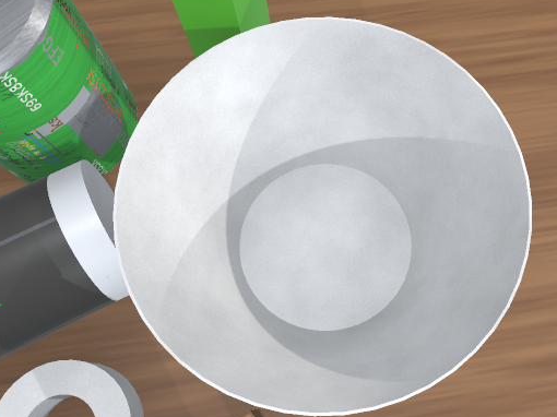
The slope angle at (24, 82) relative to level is 90 degrees.
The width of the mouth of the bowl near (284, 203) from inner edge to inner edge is 16cm.
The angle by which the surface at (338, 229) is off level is 0 degrees.
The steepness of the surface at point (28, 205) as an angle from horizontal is 20 degrees.
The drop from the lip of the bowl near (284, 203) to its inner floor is 7cm.
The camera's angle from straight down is 18 degrees.
